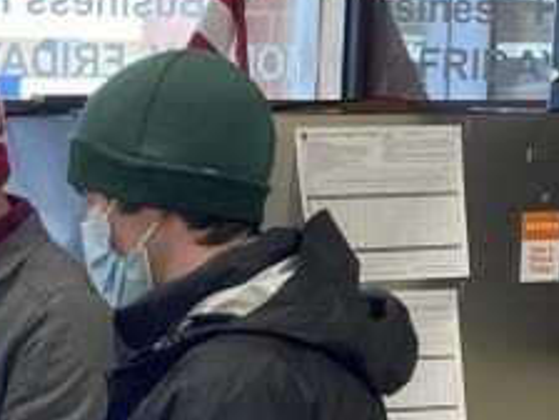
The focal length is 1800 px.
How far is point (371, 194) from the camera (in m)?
2.566
